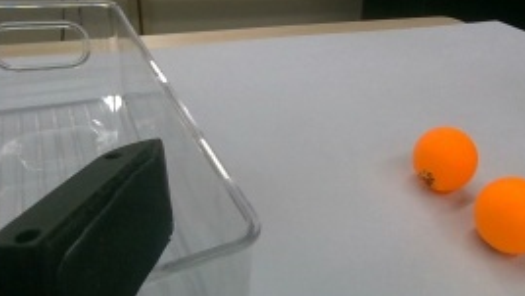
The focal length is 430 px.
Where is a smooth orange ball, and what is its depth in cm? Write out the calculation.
Pixel: (512, 204)
Opposite edges: (514, 177), (514, 253)
Size in pixels = 253 - 177 = 76 px
Actual size ≈ 3.9 cm
Depth = focal length * actual size / size in pixels = 430 * 3.9 / 76 = 22.1 cm
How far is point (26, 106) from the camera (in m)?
0.298
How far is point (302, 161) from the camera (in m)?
0.284
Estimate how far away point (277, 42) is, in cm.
48.0
